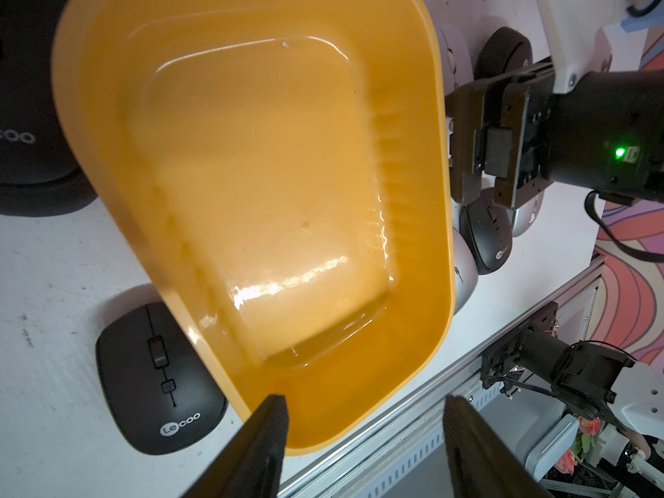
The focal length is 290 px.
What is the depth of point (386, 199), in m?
0.23
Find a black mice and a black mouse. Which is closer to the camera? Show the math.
Black mice: at (485, 227), depth ≈ 29.5 cm
Black mouse: at (167, 402), depth ≈ 16.3 cm
Depths: 16.3 < 29.5
Closer: black mouse
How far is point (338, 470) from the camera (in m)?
0.31
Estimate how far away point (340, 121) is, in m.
0.20
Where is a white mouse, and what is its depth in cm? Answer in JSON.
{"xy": [465, 275], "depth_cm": 29.4}
